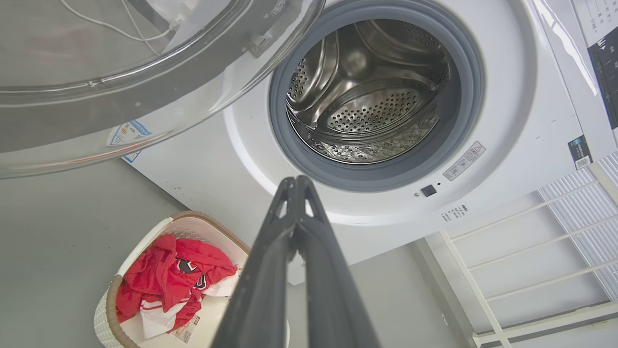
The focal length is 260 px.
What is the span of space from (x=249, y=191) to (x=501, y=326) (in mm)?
1837

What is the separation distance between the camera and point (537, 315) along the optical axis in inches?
56.28

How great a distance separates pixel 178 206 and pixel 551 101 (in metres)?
0.745

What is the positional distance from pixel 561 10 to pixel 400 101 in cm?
48.0

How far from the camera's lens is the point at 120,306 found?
397mm

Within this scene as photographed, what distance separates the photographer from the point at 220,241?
517 mm

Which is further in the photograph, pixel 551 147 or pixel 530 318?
pixel 530 318

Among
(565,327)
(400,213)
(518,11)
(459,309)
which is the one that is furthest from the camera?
(459,309)

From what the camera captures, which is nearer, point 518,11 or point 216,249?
point 518,11

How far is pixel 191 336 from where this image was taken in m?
0.502

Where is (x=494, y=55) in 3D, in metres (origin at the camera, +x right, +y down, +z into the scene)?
(0.266, -0.169, 0.364)

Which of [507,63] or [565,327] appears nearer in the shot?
[507,63]

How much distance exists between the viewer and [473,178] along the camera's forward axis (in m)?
0.481

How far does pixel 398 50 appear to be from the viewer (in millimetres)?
703

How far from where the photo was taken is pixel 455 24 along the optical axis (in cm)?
35.0

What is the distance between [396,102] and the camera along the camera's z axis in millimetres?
795

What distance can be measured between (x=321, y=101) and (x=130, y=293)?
2.255 ft

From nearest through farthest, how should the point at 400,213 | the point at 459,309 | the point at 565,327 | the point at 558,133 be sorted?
the point at 558,133 → the point at 400,213 → the point at 565,327 → the point at 459,309

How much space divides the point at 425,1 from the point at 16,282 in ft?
2.373

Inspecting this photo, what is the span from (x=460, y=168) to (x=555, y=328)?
1638mm

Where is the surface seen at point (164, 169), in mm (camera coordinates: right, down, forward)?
(-313, -8, 548)

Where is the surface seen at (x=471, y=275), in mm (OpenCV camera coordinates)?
(1049, 658, 1673)

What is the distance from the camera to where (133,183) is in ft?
1.866
